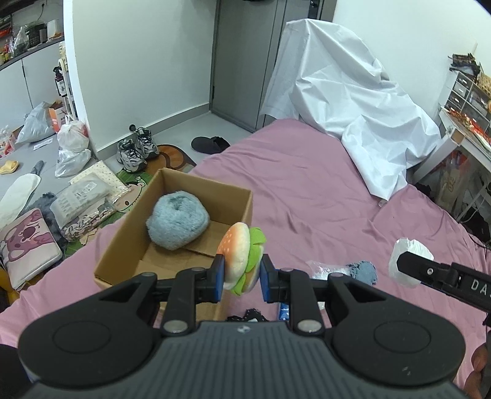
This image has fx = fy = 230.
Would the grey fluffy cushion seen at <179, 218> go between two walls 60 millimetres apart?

no

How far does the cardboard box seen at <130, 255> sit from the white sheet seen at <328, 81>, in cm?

75.4 centimetres

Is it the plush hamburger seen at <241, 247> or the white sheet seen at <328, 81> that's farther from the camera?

the white sheet

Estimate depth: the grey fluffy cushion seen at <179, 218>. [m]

0.307 metres

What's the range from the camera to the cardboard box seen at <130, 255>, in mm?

296 millimetres

